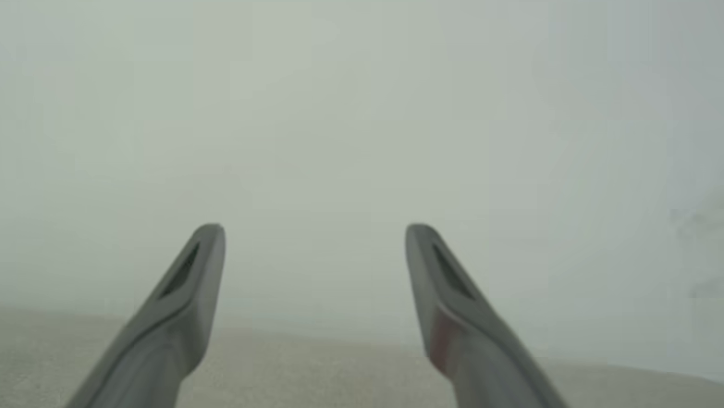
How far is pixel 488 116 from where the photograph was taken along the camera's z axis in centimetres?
56.1

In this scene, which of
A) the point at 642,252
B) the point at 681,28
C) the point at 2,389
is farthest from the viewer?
the point at 642,252

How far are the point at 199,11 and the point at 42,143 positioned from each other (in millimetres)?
309

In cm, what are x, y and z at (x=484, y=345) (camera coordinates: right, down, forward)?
(2.0, 2.4, 7.7)

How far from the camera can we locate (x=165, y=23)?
556 millimetres

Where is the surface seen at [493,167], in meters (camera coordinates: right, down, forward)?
(0.159, -0.045, 0.576)

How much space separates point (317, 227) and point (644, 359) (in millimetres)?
466

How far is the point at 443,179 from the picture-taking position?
58.2 centimetres

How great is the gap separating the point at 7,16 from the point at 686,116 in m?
0.873

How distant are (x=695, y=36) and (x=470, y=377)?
60.6 centimetres

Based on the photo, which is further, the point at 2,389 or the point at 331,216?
the point at 331,216

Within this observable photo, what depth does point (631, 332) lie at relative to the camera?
61.5 centimetres

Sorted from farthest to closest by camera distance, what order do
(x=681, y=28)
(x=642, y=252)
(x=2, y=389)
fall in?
(x=642, y=252) > (x=681, y=28) > (x=2, y=389)

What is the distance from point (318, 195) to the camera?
59.7 cm

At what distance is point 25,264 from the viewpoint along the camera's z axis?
66.0 centimetres

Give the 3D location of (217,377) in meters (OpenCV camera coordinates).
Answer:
(-0.126, 0.152, 0.376)

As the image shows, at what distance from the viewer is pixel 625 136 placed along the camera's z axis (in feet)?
1.825

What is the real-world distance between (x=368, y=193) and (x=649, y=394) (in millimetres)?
354

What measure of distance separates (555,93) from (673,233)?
226 millimetres

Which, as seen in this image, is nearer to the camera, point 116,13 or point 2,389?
point 2,389

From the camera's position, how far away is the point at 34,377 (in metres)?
0.355

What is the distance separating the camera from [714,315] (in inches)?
23.67
